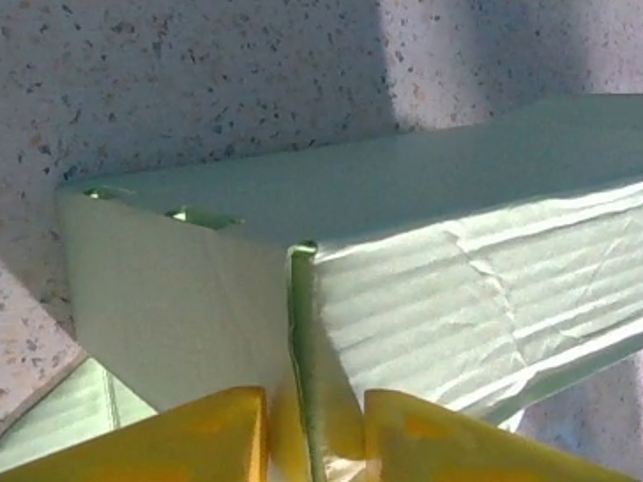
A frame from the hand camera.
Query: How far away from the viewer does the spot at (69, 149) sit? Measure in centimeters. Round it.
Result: 16 centimeters
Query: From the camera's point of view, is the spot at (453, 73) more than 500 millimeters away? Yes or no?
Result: no
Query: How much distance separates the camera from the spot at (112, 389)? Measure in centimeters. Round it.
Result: 18 centimeters
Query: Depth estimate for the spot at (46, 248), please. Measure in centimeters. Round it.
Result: 16 centimeters
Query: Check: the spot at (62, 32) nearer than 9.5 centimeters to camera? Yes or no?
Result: no
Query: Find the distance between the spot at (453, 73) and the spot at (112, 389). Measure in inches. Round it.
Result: 7 inches
